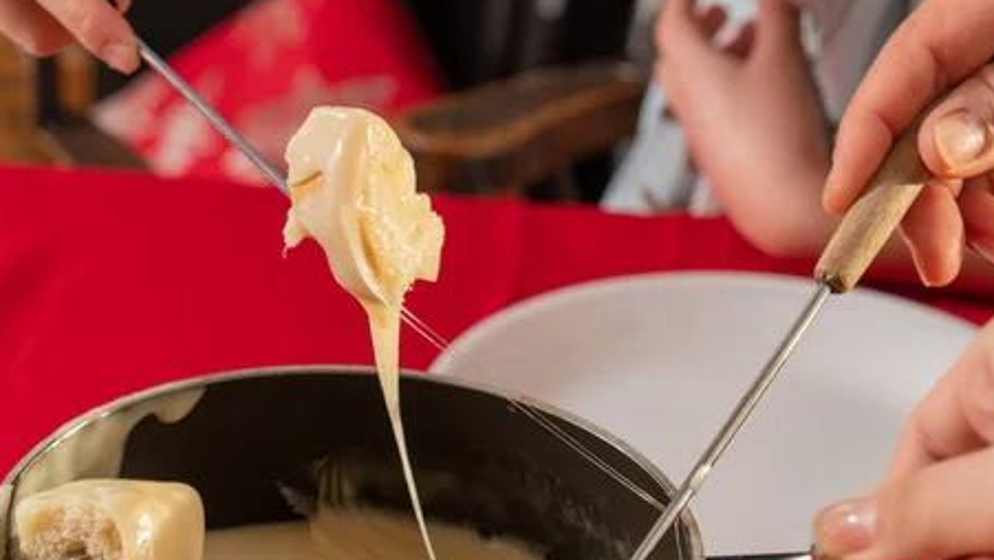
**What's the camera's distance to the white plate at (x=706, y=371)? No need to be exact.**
35 in

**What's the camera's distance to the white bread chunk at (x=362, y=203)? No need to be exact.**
24 in

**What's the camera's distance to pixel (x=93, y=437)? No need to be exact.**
24 in

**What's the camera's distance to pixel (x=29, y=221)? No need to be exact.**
36 in

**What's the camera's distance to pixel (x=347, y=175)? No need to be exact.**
24 in

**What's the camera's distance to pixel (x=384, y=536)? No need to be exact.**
26 in

